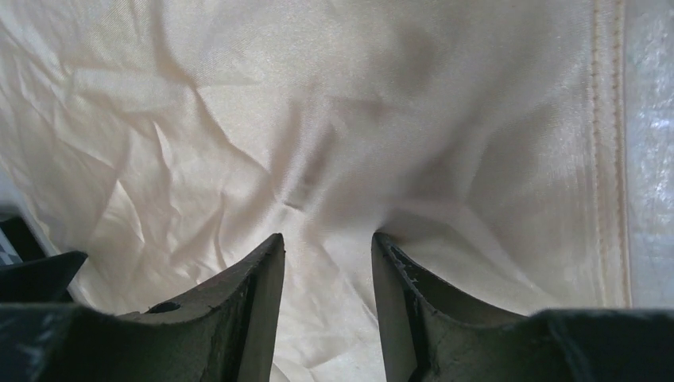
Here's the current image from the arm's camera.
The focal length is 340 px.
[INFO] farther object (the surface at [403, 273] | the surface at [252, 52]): The surface at [252, 52].
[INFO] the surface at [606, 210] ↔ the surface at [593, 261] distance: 0.019 m.
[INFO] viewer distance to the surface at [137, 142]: 0.212 m.
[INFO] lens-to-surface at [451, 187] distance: 0.125 m.
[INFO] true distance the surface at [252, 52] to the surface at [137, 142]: 0.116 m.
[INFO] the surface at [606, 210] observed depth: 0.104 m.
